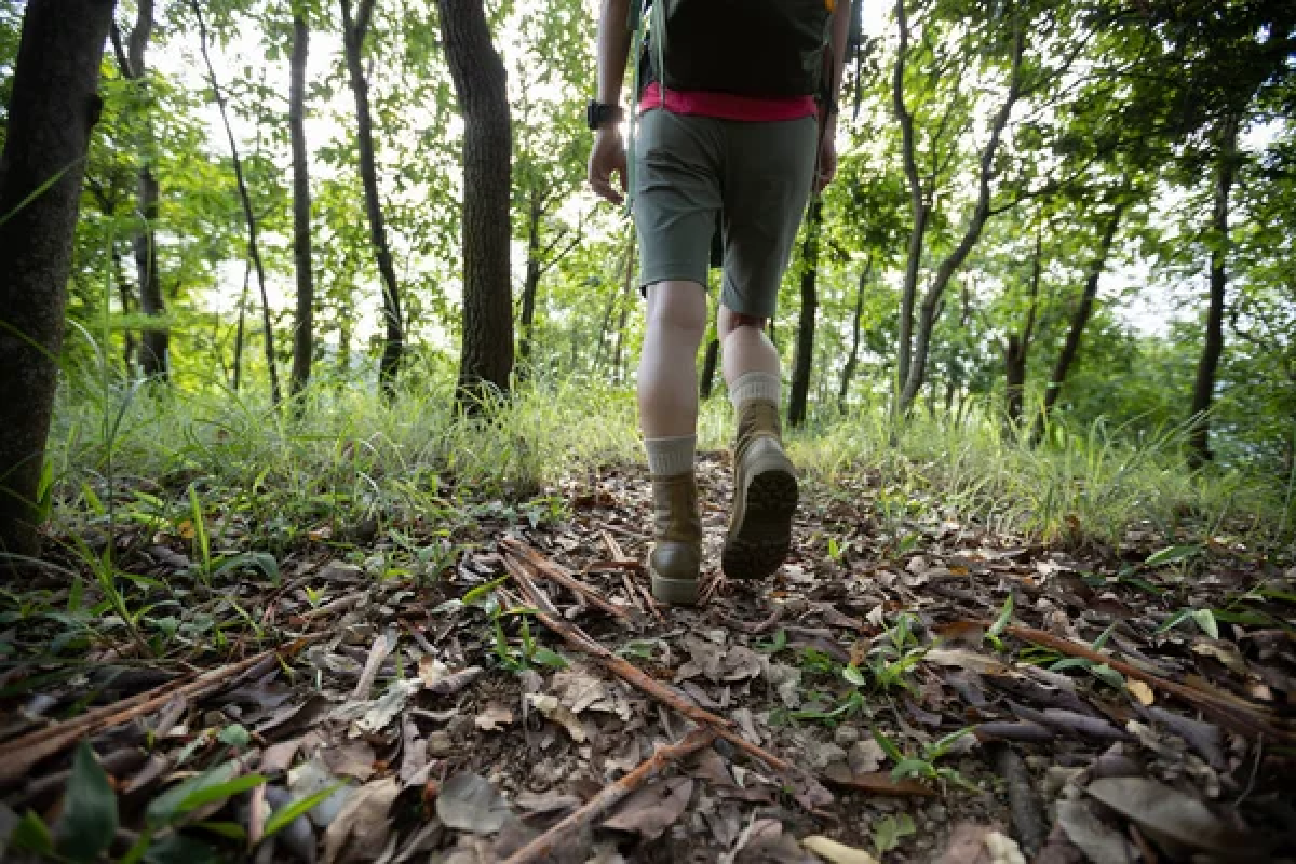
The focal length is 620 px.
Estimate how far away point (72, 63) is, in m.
0.810
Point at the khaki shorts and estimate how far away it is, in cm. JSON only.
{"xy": [724, 191], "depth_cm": 111.0}
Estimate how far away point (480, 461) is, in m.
1.496
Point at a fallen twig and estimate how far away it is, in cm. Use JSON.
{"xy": [629, 668], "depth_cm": 81.7}
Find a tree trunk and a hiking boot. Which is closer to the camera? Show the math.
Tree trunk: pixel (1215, 297), depth ≈ 427.4 cm
Hiking boot: pixel (759, 497), depth ≈ 97.3 cm
Comparison: 97.3 < 427.4
Closer to the camera: hiking boot
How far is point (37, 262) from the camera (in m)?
0.812
